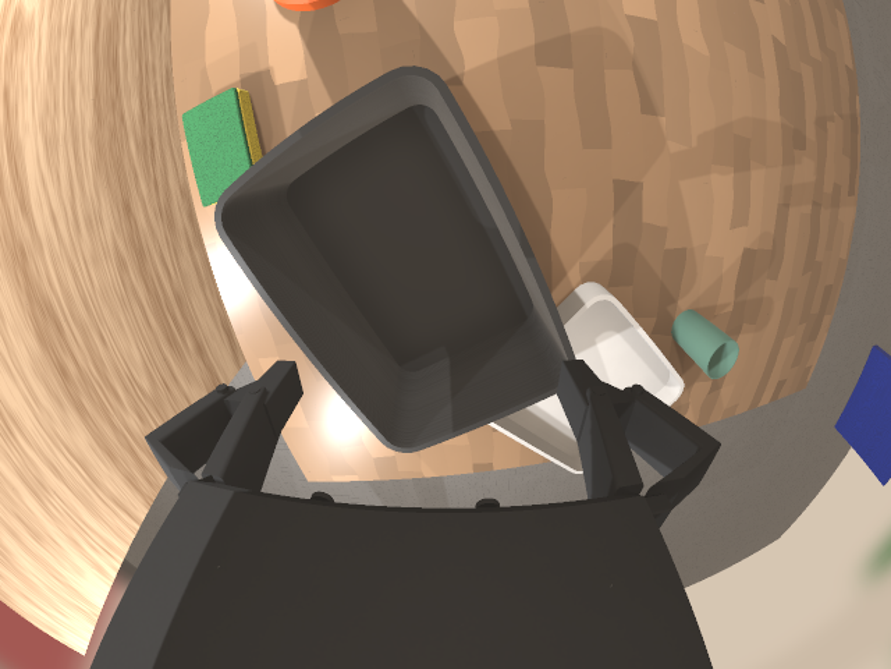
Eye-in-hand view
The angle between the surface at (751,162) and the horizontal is 0°.
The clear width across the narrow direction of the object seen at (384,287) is 0.14 m.
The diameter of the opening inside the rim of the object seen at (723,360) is 0.04 m.
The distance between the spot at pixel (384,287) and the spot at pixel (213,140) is 0.20 m.
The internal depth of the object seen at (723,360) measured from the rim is 0.07 m.
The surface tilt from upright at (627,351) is 90°.
